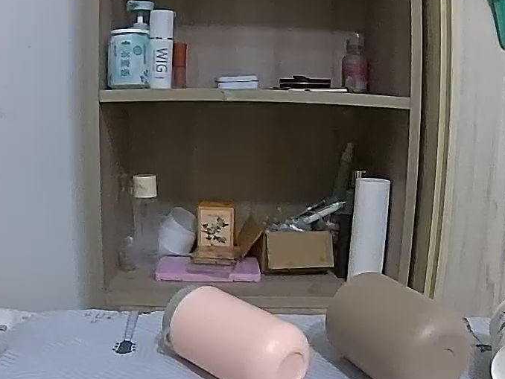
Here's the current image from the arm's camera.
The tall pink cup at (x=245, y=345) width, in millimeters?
57mm
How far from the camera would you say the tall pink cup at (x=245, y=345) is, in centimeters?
36.9cm
